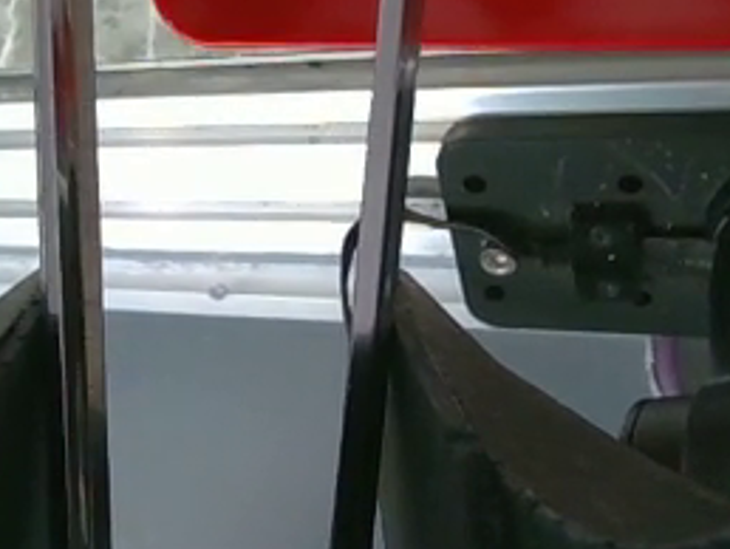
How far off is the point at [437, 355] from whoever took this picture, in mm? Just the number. 111
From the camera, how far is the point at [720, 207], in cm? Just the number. 28.5
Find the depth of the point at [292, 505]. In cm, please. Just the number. 44.8
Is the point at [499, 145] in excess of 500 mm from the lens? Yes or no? no
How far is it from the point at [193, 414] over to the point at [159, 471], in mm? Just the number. 47
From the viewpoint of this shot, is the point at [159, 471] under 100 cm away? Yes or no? yes
